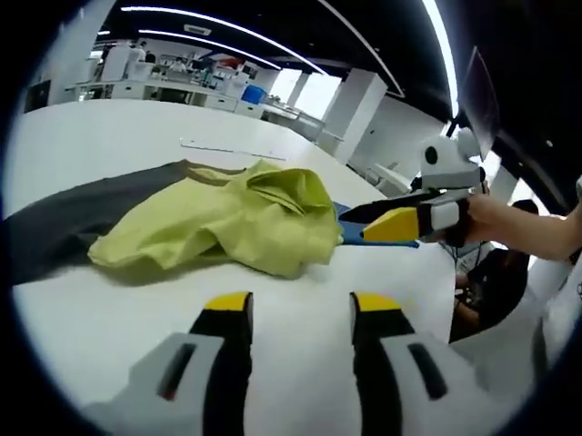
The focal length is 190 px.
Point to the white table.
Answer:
(109, 136)

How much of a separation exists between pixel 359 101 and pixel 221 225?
4749 mm

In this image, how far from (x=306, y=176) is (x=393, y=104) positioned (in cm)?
582.9

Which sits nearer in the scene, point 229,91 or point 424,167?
point 424,167

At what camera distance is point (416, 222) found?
0.148 m

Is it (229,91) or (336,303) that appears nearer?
(336,303)

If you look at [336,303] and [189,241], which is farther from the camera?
[336,303]

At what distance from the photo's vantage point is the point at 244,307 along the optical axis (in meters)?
0.091

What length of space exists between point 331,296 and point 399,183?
2.181 meters

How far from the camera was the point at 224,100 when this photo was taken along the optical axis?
189.0 cm

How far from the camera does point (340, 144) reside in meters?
4.348

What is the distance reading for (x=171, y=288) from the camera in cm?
12.4

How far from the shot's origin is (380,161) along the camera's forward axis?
486.9 centimetres

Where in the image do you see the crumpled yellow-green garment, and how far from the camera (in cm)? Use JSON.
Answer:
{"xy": [236, 218], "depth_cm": 19.4}

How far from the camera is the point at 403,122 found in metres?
4.288

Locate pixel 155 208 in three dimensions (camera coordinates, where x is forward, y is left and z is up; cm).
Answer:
(17.4, 16.4, 0.6)

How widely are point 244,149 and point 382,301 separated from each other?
47.4 centimetres

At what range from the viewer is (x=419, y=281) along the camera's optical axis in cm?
31.0

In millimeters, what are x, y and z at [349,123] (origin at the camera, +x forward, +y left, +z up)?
(4066, -1182, 2132)

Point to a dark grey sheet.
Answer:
(55,228)
